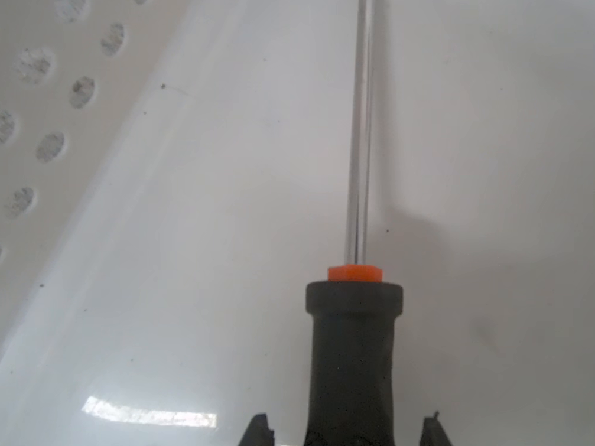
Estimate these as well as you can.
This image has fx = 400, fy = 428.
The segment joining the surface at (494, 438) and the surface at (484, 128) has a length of 91 millimetres.
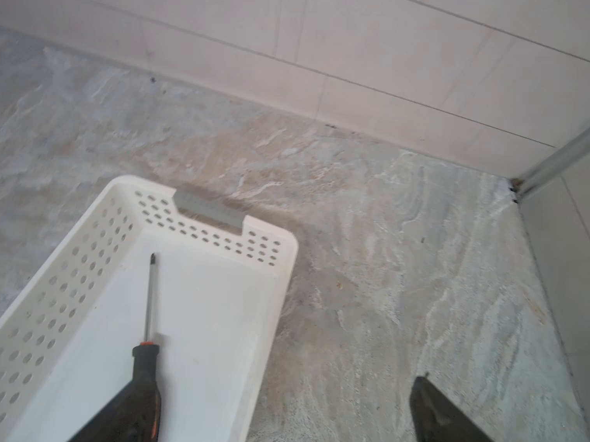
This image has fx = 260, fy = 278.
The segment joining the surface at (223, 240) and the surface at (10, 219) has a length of 266 millimetres.
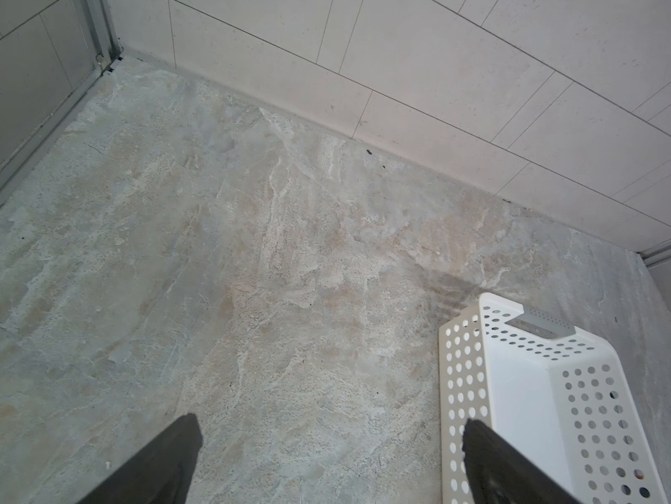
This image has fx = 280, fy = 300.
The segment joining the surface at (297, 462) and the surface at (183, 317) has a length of 163 millimetres.
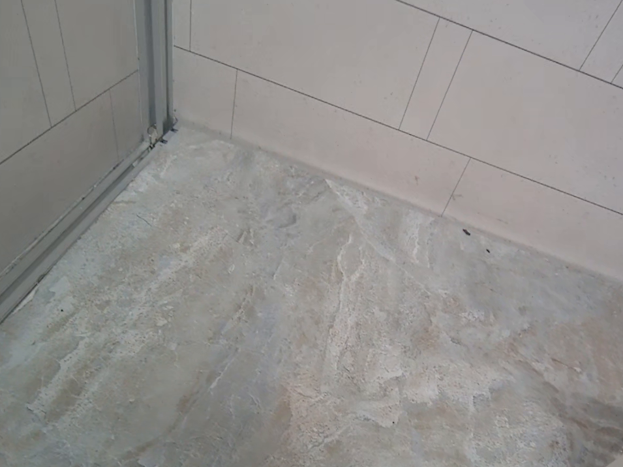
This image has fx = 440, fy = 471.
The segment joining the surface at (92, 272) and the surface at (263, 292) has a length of 140 millimetres.
